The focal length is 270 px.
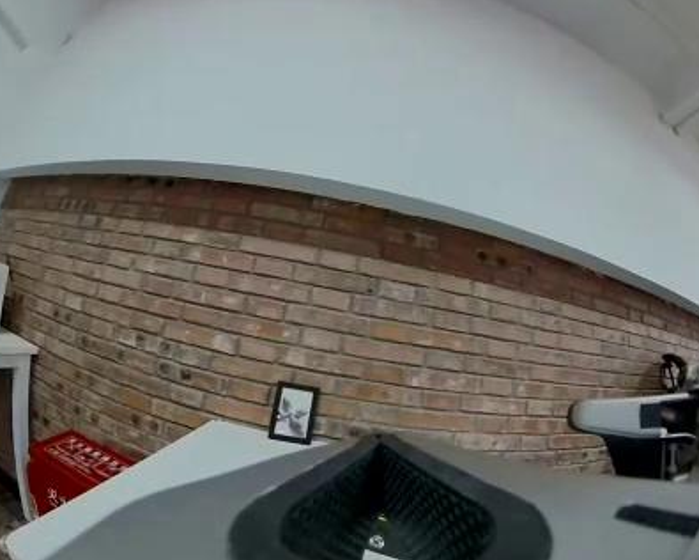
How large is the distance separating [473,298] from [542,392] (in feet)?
1.321

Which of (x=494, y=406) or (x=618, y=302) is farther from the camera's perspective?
(x=618, y=302)

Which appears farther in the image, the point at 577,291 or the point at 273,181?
the point at 577,291

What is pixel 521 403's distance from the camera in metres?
0.691

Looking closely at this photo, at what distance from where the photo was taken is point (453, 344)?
730 millimetres

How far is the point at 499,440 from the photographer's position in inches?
26.09

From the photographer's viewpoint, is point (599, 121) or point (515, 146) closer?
point (515, 146)

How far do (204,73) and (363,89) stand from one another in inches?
22.39

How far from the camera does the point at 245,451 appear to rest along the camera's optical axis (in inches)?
20.22

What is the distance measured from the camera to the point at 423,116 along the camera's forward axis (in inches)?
29.19

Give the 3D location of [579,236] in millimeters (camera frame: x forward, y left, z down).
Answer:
(683, -736, -152)

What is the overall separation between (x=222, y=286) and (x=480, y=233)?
32.41 inches

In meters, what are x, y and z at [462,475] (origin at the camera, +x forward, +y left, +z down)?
(0.065, -0.034, 0.060)

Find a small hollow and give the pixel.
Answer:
(381, 509)

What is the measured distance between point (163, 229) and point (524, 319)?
1205 millimetres

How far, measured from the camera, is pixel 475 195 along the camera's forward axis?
688 mm

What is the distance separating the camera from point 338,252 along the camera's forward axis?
78.1 centimetres

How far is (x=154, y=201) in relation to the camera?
0.801 meters
